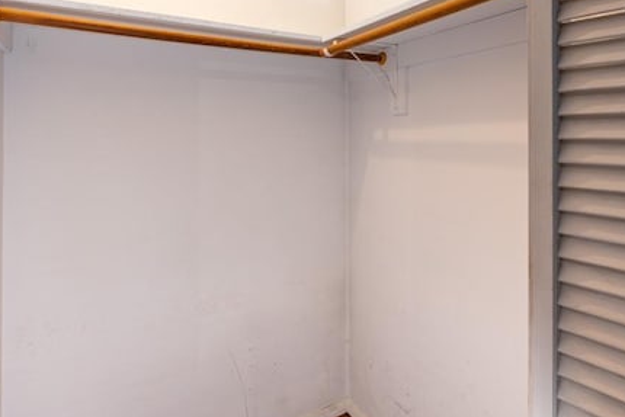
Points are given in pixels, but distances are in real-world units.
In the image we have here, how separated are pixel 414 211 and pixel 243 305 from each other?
2.98 ft

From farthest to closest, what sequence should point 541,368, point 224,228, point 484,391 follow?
point 224,228
point 484,391
point 541,368

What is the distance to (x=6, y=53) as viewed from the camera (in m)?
1.45

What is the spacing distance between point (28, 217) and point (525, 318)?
1.75 meters

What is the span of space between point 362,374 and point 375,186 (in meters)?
0.99

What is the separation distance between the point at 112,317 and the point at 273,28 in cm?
143

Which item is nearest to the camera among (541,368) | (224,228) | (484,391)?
(541,368)

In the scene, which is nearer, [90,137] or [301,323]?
[90,137]

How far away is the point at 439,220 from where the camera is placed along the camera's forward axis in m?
1.64

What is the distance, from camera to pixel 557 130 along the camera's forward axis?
0.62m

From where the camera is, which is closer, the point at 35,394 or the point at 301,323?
the point at 35,394

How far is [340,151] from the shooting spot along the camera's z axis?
215 centimetres

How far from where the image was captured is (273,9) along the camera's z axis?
74.1 inches

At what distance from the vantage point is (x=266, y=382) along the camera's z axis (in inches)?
81.9

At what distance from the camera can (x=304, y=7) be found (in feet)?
6.41

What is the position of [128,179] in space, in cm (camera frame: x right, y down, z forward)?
(-74, -12, 169)

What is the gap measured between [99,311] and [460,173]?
1.50 meters

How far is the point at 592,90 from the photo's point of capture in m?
0.58

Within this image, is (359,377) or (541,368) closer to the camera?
(541,368)

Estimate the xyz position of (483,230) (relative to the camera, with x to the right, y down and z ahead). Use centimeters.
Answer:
(61, 7, 145)

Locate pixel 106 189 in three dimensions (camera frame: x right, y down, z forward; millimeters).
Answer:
(-804, -79, 1660)

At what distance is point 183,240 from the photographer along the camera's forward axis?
183cm

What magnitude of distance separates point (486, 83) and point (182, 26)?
1068mm
